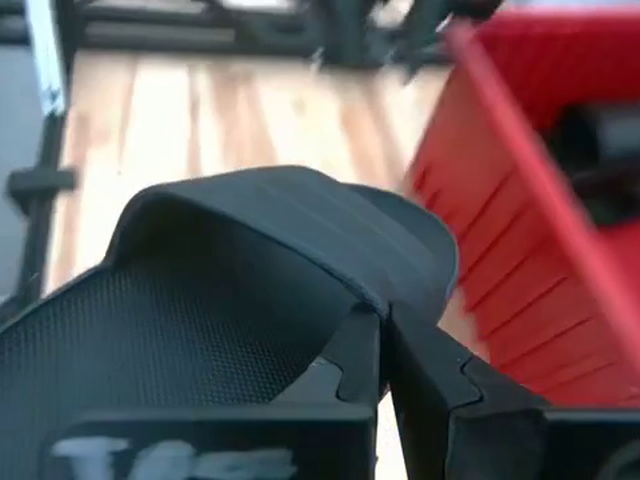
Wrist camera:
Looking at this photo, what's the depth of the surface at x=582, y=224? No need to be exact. Approx. 11 inches
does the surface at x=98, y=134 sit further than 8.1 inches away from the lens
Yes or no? Yes
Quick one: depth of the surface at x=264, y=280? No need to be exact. Approx. 6 inches
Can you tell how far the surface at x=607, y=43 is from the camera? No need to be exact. Approx. 17 inches
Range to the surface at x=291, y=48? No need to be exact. Approx. 24 inches
